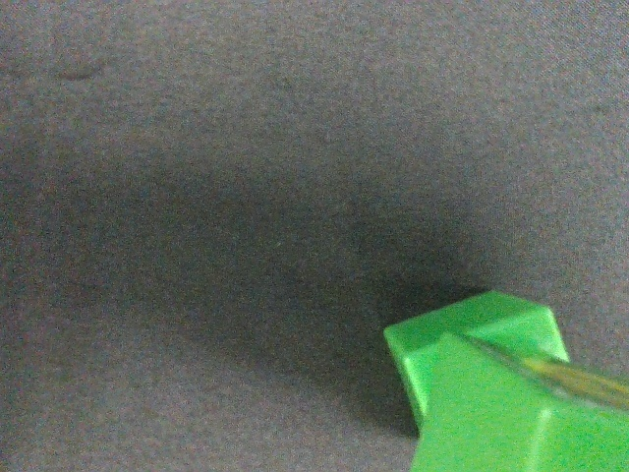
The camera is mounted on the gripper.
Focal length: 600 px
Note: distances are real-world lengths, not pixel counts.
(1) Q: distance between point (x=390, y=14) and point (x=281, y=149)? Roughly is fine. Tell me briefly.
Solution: I get 5 cm.
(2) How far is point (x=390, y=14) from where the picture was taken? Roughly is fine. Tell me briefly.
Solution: The depth is 16 cm.
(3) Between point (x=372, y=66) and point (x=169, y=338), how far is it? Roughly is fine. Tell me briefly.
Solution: That's roughly 9 cm.
